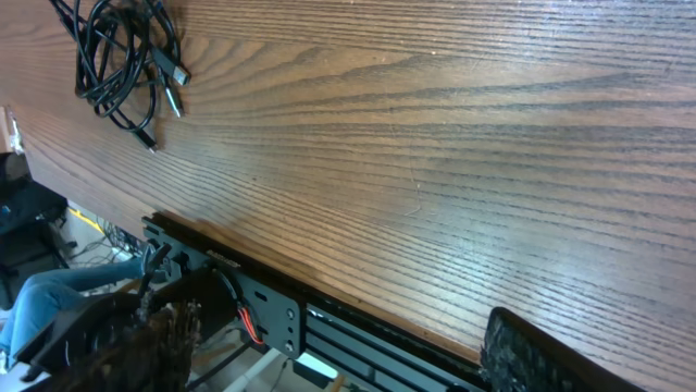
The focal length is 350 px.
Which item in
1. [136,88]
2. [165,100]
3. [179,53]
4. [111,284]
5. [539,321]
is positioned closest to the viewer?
[539,321]

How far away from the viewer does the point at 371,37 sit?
22.3 cm

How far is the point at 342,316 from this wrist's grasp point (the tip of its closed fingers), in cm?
21.0

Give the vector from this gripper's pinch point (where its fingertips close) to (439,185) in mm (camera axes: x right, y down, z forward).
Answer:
(62, -40, 134)

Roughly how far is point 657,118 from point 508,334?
150 millimetres

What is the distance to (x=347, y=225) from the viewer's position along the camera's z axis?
28.1cm

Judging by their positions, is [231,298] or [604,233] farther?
[231,298]

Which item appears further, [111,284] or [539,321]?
[111,284]

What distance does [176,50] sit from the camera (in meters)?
0.32

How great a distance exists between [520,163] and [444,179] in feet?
0.15

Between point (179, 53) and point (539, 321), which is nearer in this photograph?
point (539, 321)

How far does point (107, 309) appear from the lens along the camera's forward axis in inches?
10.01

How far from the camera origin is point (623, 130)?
170 millimetres

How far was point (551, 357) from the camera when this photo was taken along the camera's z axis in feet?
0.22

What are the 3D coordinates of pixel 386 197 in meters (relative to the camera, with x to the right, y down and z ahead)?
(0.030, 0.003, 0.253)

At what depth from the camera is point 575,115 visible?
17.8 centimetres

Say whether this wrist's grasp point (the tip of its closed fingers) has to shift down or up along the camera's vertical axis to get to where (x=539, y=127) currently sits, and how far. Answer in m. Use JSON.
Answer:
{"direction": "up", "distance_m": 0.070}

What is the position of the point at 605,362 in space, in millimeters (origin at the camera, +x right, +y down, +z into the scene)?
(154, 99, 207)

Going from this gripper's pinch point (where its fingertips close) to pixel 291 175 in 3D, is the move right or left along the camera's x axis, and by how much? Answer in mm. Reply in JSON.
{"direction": "left", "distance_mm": 44}

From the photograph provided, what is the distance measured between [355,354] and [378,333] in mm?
33

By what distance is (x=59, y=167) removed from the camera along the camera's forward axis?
1.857 feet

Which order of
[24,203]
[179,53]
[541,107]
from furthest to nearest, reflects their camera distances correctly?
[24,203] > [179,53] > [541,107]

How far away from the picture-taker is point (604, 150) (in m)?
0.18

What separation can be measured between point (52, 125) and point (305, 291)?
496 mm

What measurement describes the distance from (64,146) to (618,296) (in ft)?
2.23

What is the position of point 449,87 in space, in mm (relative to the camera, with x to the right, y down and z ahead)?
(62, -62, 207)

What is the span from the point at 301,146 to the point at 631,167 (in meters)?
0.21
